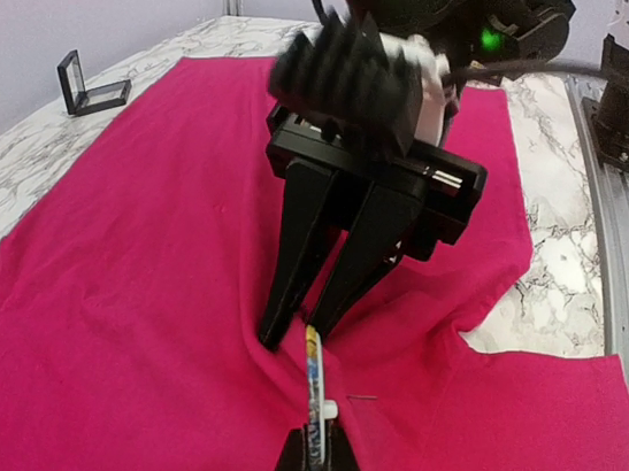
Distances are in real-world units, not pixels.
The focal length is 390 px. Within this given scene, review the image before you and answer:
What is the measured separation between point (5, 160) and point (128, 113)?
170 millimetres

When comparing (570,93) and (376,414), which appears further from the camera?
(570,93)

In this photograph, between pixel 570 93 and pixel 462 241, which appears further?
pixel 570 93

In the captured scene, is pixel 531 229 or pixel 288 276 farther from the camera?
pixel 531 229

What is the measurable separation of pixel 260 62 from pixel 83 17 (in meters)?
0.318

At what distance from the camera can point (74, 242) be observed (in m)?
0.262

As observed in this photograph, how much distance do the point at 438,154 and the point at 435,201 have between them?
2.2cm

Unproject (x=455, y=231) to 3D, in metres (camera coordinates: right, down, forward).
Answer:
(0.065, -0.002, 0.171)

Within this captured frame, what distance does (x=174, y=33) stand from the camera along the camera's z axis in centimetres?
67.5

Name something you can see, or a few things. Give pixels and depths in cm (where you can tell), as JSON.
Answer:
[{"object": "thin pin", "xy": [363, 398], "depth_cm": 18.5}, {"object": "brooch", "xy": [314, 365]}]

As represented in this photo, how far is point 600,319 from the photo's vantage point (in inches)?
8.42

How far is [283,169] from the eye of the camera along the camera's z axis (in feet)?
0.593

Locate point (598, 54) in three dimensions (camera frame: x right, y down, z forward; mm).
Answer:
(510, -328, 516)

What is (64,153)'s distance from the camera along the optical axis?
0.361 meters

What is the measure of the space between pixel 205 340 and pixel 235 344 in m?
0.018

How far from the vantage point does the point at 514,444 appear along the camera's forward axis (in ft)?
0.529

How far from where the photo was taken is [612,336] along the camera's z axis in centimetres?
20.7

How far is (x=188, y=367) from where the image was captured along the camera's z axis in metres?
0.195
